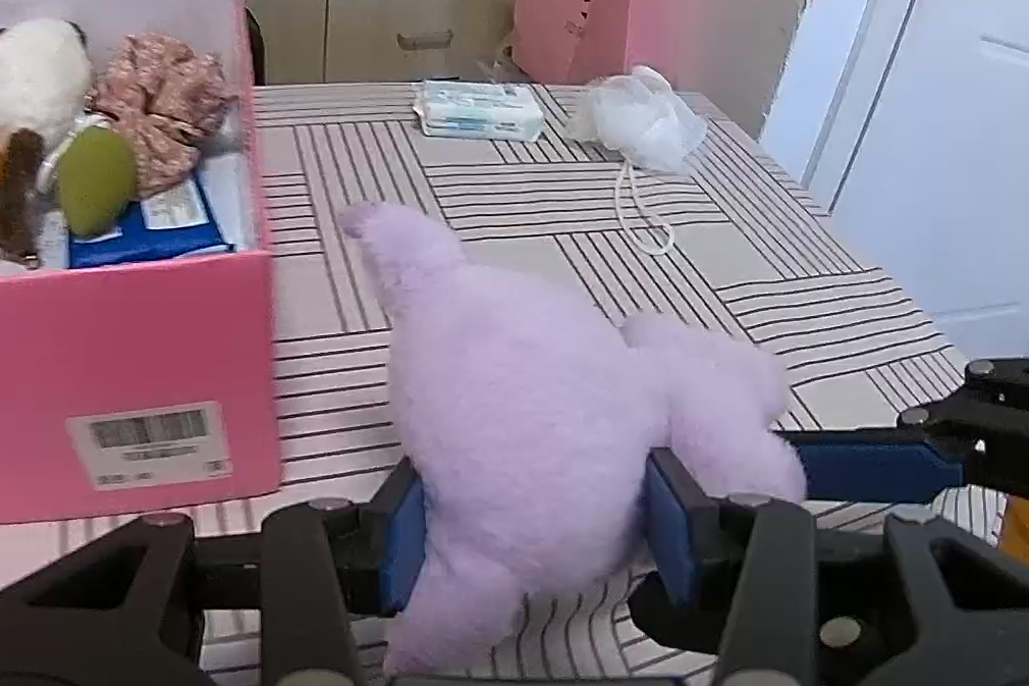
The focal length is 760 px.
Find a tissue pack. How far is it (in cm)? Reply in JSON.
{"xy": [481, 110], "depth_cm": 48.3}
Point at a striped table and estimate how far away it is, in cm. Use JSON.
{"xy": [728, 275], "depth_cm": 42.5}
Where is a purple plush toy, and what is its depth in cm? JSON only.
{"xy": [525, 398], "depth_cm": 14.5}
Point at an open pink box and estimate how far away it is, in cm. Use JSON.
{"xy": [15, 377], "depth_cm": 18.0}
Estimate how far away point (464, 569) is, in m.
0.136
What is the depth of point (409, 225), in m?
0.175
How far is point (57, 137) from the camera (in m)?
0.329
